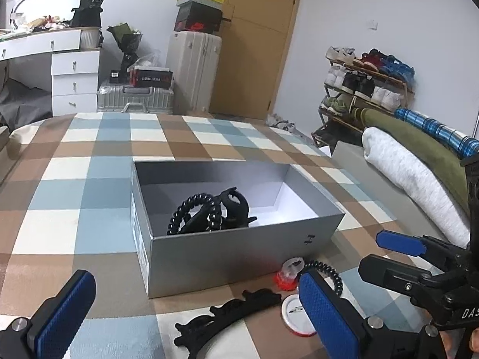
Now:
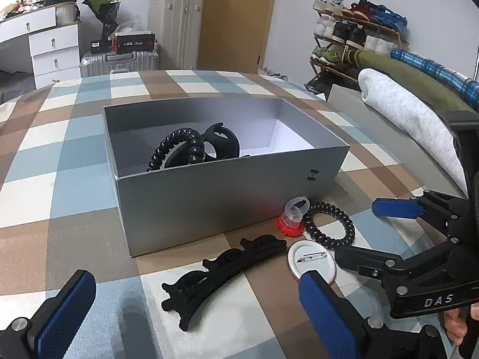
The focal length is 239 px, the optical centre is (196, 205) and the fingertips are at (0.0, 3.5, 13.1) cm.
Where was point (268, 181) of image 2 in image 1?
[270, 246]
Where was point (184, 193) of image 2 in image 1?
[202, 255]
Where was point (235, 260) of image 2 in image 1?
[237, 308]
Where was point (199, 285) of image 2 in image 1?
[206, 327]
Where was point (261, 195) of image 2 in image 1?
[264, 257]
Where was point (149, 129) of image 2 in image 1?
[171, 185]
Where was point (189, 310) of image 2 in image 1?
[197, 346]
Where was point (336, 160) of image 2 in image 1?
[332, 226]
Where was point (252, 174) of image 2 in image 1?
[258, 240]
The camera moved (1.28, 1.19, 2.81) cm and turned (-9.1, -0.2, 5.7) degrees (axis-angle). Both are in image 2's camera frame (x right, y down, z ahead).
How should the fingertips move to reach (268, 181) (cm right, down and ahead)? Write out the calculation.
Match in image 1: (270, 246)
Lens distortion: too large to triangulate
Depth by eye ≈ 14.8 cm
Right of the camera = (x - centre x) · depth / focal length = (268 - 196) · 14.8 / 239 = 4.5 cm
Down from the camera = (y - centre y) · depth / focal length = (181 - 205) · 14.8 / 239 = -1.5 cm
From the fingertips = (right, down, depth) - fingertips = (4.5, -1.5, 14.8) - (0.0, 3.5, 13.1) = (4.5, -5.0, 1.7) cm
Between the fingers? no
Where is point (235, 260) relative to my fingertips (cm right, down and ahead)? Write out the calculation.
Match in image 1: (237, 308)
Lens distortion: small
Corrected for the turn = (237, 308) rotated by (9.1, 0.2, -5.7) degrees = (243, 261)
Shift in x = 243 - 235 = 8 px, too small to triangulate
Depth by eye ≈ 14.4 cm
Right of the camera = (x - centre x) · depth / focal length = (235 - 196) · 14.4 / 239 = 2.3 cm
Down from the camera = (y - centre y) · depth / focal length = (260 - 205) · 14.4 / 239 = 3.3 cm
From the fingertips = (right, down, depth) - fingertips = (2.3, 3.3, 14.4) - (0.0, 3.5, 13.1) = (2.3, -0.2, 1.3) cm
Between the fingers? maybe
